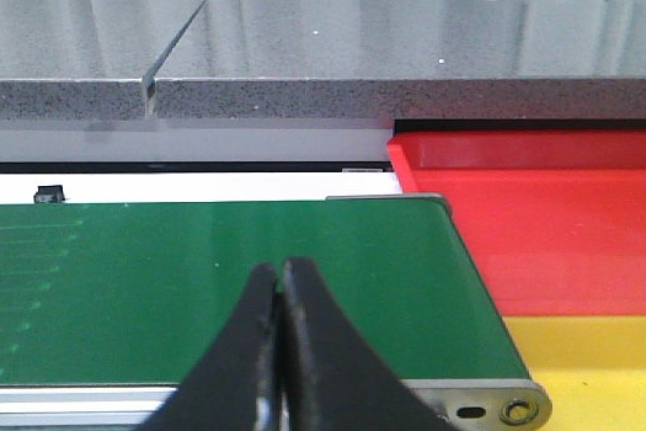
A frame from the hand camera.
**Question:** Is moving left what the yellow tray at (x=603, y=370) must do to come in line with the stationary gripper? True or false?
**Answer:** True

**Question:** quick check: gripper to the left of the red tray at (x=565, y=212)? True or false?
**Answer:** True

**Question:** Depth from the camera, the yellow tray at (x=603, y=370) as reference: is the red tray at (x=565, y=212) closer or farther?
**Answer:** Farther

